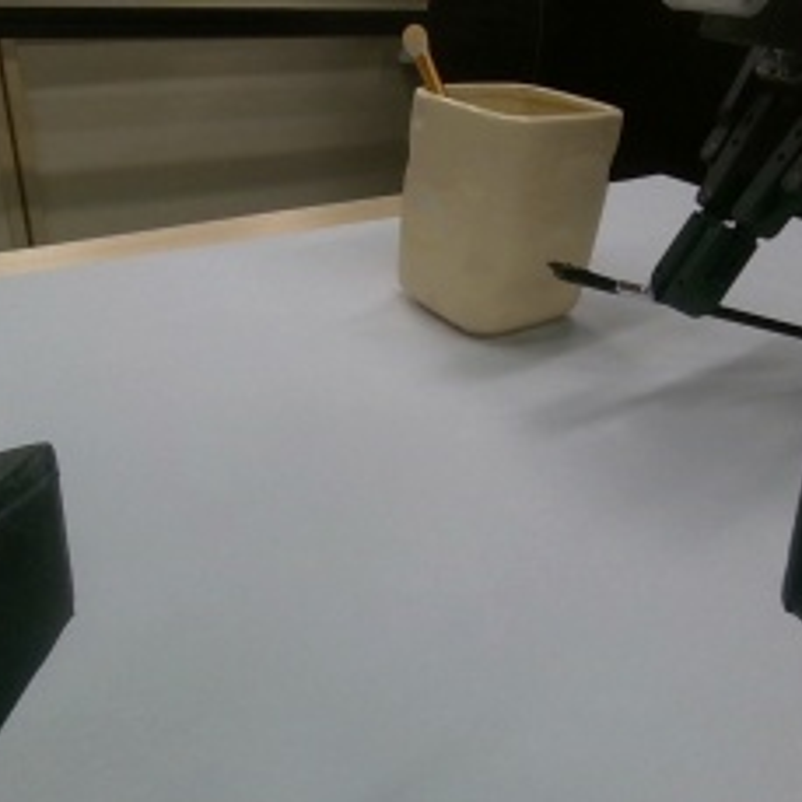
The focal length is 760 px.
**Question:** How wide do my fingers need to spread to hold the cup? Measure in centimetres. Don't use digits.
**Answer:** ten centimetres

